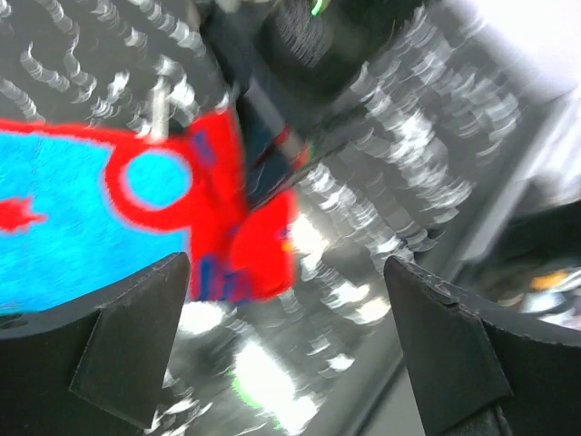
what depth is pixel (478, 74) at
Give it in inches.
18.6 in.
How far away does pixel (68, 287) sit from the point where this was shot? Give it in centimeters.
22.2 cm.
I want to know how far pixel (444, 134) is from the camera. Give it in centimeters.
41.1 cm.
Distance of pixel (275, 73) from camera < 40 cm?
Yes.
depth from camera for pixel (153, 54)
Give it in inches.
11.8 in.
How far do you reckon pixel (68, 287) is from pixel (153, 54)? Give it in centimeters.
20.2 cm.
